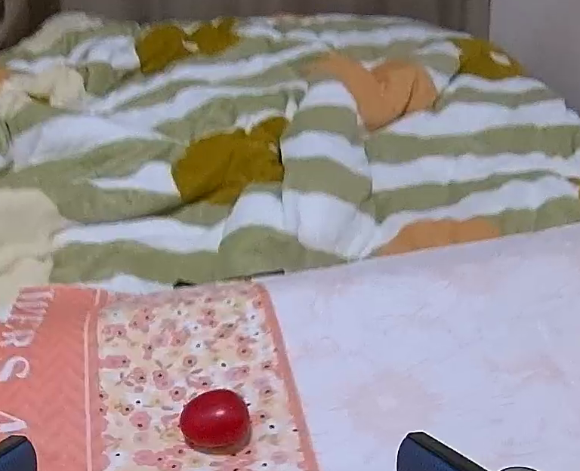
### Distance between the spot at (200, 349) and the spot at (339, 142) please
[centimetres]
50.9 centimetres.

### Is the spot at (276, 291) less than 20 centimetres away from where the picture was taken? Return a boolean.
False

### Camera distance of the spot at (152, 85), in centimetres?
98.5 centimetres.

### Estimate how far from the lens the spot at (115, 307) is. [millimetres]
347 millimetres.

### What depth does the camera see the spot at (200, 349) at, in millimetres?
322 millimetres.

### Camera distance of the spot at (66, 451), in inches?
10.3 inches.

